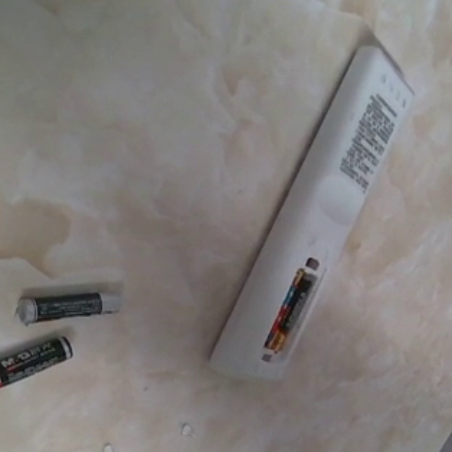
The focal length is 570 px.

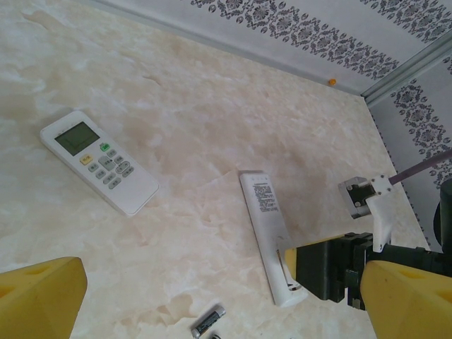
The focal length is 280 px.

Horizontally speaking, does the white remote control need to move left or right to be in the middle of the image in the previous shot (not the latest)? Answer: left
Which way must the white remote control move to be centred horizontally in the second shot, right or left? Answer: right
